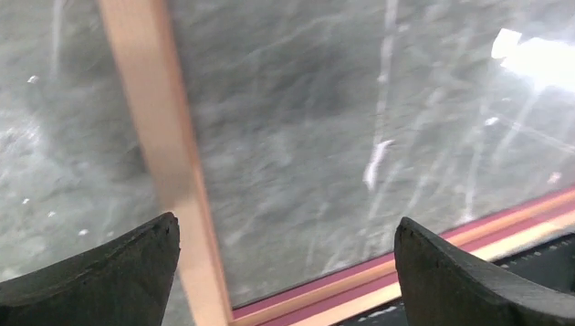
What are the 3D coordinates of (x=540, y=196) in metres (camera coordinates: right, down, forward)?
(0.203, 0.027, 0.304)

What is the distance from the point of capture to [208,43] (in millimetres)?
159

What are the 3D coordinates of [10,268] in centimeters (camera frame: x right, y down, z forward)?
(-11.9, 4.5, 17.1)

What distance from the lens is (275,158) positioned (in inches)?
7.68

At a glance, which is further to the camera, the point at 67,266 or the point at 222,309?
the point at 222,309

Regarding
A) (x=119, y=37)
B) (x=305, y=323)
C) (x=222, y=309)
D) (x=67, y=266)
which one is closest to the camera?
(x=67, y=266)

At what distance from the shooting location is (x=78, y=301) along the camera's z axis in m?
0.082

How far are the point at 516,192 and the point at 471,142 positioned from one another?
8.0 cm

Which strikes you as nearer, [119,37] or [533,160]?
[119,37]

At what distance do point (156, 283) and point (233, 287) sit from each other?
10.5 centimetres

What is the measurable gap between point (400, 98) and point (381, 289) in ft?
0.436

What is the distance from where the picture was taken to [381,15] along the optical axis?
182mm

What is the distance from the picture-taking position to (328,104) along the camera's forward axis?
19.3 centimetres

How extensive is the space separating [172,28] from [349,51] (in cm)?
7.9

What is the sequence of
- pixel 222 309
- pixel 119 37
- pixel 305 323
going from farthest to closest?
pixel 305 323, pixel 222 309, pixel 119 37

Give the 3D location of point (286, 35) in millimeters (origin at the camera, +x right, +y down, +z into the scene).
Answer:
(0, -54, 169)

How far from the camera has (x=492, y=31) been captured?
0.210 meters

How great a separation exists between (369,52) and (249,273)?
5.33 inches

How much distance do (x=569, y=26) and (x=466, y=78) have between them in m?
0.078

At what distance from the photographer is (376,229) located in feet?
0.813

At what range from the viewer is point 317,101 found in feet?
0.622

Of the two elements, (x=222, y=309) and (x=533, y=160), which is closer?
(x=222, y=309)

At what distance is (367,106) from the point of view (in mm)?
202
